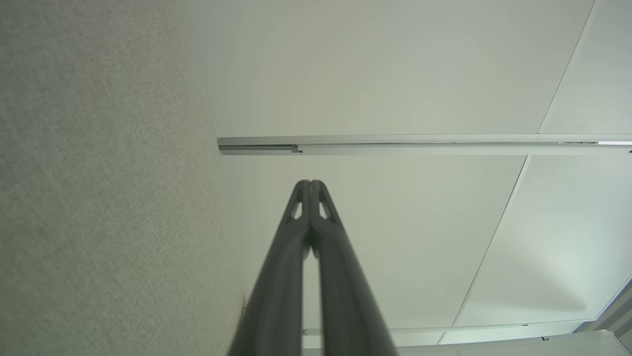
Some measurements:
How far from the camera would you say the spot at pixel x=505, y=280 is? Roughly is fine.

Around 1.11 m.

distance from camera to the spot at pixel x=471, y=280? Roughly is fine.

Around 1.10 m.

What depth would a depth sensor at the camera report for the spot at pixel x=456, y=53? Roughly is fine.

Around 0.64 m.

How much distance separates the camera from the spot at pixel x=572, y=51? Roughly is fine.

Around 0.63 m.

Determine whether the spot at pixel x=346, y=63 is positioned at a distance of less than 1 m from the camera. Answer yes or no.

Yes.

